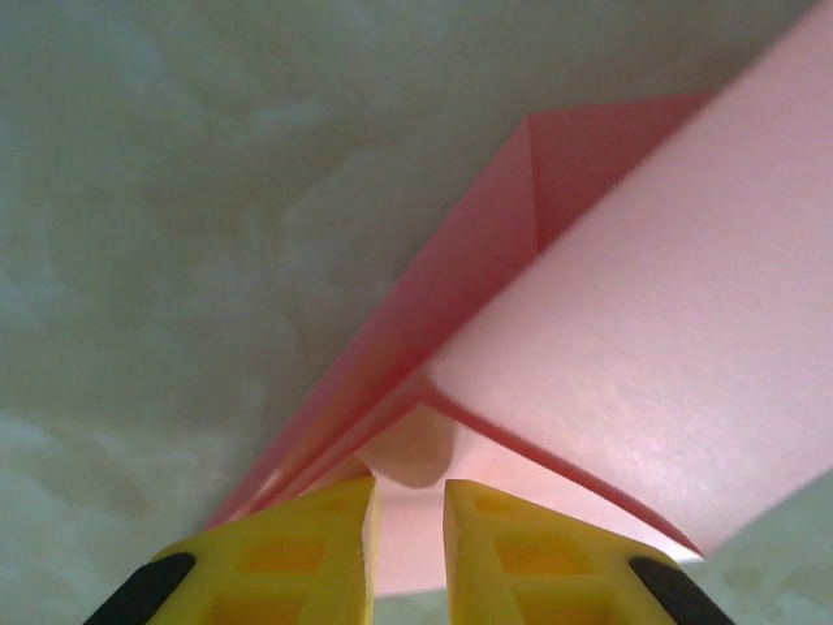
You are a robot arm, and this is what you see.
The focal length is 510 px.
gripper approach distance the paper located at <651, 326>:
20 mm.
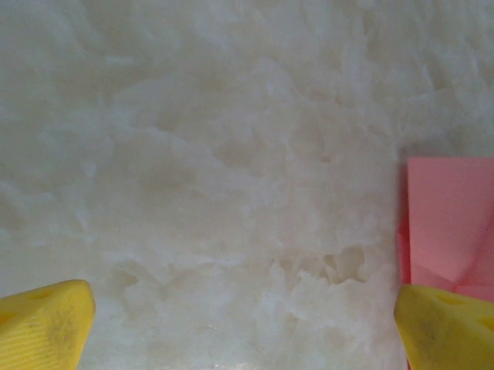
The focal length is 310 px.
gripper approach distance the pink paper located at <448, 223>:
131 mm.
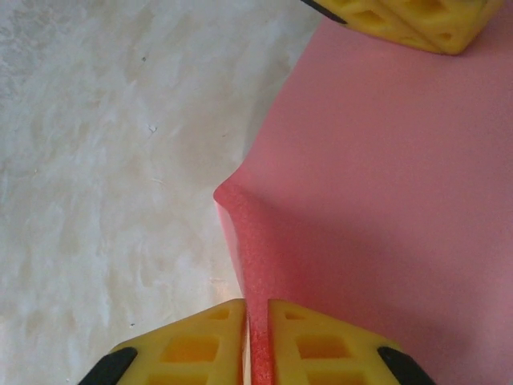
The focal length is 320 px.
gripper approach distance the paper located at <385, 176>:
22 mm.
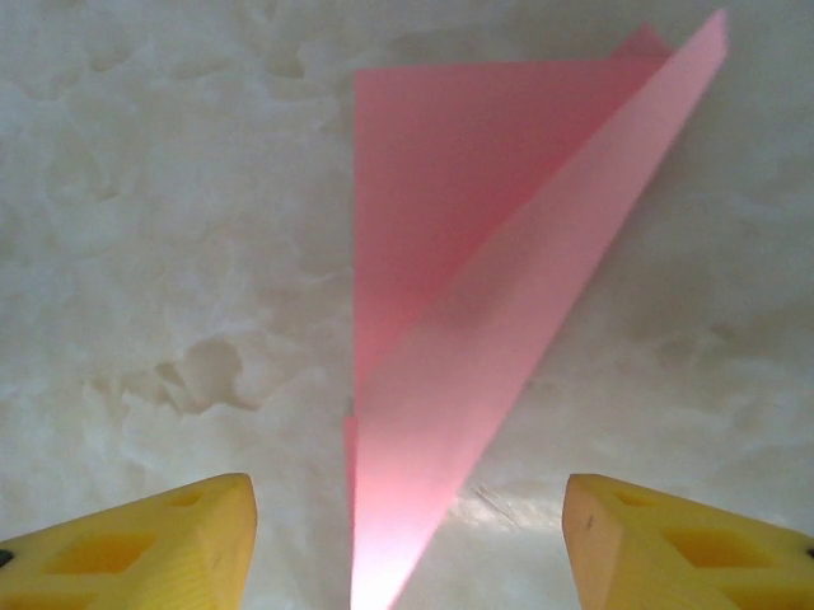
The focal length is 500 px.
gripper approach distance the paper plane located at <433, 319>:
58 mm.
